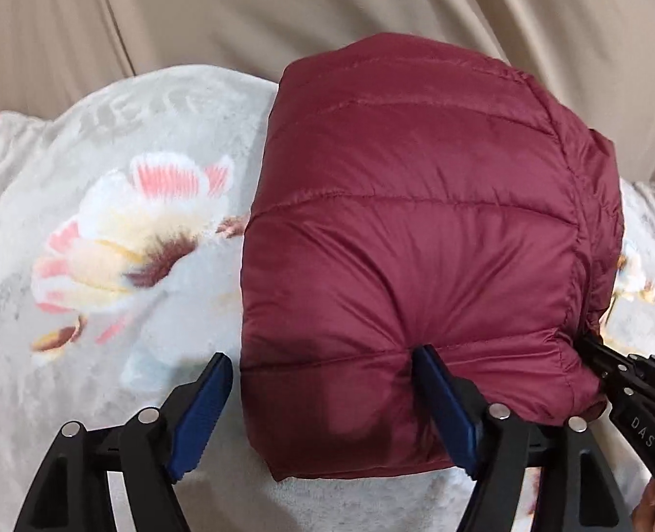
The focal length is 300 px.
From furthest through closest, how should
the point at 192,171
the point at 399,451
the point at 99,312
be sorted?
the point at 192,171, the point at 99,312, the point at 399,451

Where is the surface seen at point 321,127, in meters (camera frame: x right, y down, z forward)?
(-0.002, -0.067, 0.134)

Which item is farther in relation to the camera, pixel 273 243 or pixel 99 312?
pixel 99 312

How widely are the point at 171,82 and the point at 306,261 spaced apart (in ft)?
1.036

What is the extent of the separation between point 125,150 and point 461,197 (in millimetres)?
289

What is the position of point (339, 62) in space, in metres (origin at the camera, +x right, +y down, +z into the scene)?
(0.009, -0.142, 0.173)

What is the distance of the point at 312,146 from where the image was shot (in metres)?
0.129

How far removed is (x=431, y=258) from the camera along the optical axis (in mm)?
110

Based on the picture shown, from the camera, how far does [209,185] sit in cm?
23.6

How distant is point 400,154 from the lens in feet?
0.392

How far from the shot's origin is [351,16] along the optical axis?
0.794 ft

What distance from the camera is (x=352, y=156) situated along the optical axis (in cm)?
12.0

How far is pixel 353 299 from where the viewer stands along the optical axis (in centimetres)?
10.1

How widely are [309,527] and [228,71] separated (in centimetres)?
41.8

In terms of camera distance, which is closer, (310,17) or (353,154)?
(353,154)

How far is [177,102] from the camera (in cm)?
25.7

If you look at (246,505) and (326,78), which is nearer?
(246,505)

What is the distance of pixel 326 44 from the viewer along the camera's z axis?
0.275 metres

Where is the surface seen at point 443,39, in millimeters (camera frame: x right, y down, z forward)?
(135, -261, 251)

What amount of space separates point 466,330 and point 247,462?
0.370 ft

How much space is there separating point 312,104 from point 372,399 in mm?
149

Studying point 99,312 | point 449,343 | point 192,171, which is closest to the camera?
point 449,343

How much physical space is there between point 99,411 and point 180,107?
0.287 metres
